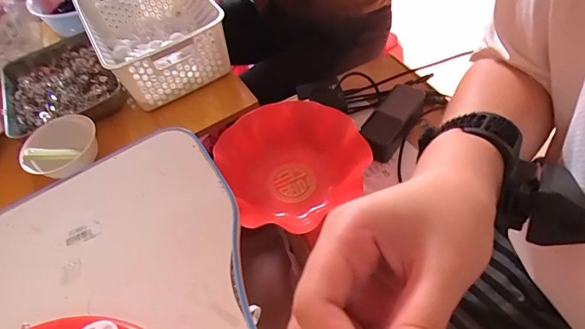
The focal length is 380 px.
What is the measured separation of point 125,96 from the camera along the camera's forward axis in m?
0.692

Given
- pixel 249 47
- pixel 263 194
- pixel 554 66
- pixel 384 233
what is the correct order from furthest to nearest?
pixel 249 47, pixel 263 194, pixel 554 66, pixel 384 233

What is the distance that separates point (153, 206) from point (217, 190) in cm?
6.7

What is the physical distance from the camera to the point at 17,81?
2.495ft

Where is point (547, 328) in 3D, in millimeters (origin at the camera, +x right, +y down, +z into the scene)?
(209, 134, 313)

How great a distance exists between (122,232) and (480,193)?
319 mm

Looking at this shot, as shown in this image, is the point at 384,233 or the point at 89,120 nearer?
the point at 384,233

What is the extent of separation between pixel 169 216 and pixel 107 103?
0.391 m

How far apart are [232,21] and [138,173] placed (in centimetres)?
57.7

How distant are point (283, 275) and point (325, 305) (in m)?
0.938

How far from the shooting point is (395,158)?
60.6 centimetres

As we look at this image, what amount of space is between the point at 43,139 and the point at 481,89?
2.075 ft

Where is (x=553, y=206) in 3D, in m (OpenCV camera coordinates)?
(0.144, 0.023, 0.211)

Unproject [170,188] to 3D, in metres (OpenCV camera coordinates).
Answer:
(-0.125, 0.025, 0.391)

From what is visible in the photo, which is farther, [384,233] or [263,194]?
[263,194]

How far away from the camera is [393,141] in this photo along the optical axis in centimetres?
60.1

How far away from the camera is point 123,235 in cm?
36.5

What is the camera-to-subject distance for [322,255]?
14.8cm

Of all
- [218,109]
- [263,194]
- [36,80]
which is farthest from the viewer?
[36,80]

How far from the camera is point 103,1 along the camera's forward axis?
0.800 meters

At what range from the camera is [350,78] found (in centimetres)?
67.1

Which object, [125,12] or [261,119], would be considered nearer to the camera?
[261,119]

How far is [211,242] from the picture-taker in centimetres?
35.2
